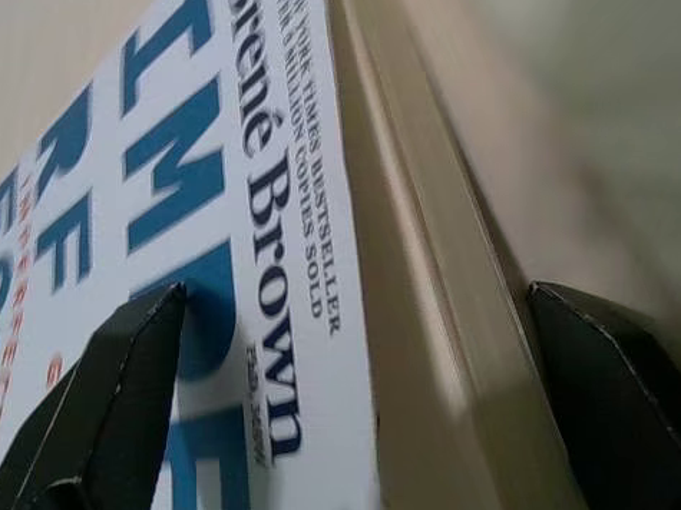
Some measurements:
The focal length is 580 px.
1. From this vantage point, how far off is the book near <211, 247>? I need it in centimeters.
Approx. 11.4 centimeters
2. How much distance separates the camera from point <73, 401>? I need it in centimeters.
Approx. 7.4 centimeters
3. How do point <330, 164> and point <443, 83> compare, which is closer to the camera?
Point <330, 164>
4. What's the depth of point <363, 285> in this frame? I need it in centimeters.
Approx. 9.4 centimeters
